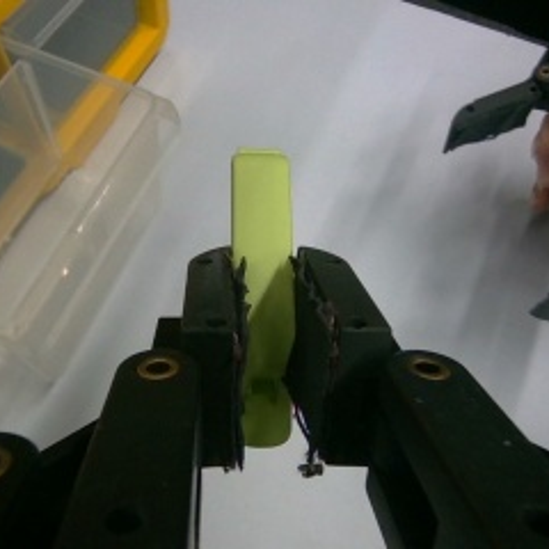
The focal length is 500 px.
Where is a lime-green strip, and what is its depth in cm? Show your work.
Pixel: (259, 165)
Endpoints: (259, 149), (266, 444)
Apparent span = sqrt((266 - 259)^2 + (444 - 149)^2) = 295 px
True span ≈ 5.6 cm
Distance from the camera = focal length * true span / apparent span = 500 * 5.6 / 295 = 9.5 cm
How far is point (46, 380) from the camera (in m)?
0.255
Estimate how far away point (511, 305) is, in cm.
28.3
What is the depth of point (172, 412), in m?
0.062
